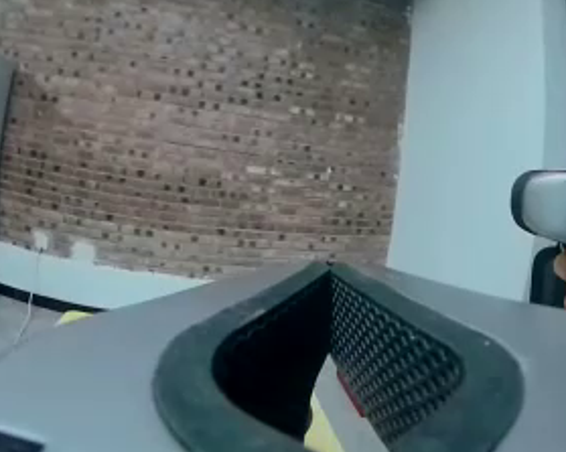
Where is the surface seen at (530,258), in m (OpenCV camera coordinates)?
(0.971, 0.204, 1.056)

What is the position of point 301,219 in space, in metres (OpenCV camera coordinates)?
(0.115, -0.036, 2.012)

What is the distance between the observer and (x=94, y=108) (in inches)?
63.11

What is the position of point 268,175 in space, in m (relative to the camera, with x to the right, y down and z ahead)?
(-0.091, -0.306, 1.896)

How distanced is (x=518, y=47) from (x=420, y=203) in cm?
107.9

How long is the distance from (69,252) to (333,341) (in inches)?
84.93

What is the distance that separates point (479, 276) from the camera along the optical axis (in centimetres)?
135.4

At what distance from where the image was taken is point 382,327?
94 millimetres

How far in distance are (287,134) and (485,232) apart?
1245mm

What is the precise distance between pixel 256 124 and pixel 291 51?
523 millimetres

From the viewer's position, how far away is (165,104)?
5.472 ft

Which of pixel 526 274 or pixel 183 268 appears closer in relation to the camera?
pixel 526 274

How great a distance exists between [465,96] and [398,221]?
3.240 feet

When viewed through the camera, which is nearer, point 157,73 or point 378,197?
point 157,73

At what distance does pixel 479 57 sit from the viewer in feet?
3.937

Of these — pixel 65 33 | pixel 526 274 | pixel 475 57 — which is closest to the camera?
pixel 526 274

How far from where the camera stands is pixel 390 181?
2.062m

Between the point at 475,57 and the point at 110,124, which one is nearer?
the point at 475,57

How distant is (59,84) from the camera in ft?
4.995

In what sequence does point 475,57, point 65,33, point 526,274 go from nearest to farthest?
1. point 526,274
2. point 475,57
3. point 65,33

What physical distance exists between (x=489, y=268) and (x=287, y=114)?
1408 millimetres

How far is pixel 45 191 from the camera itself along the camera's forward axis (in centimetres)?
168.9

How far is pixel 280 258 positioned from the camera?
6.751 feet
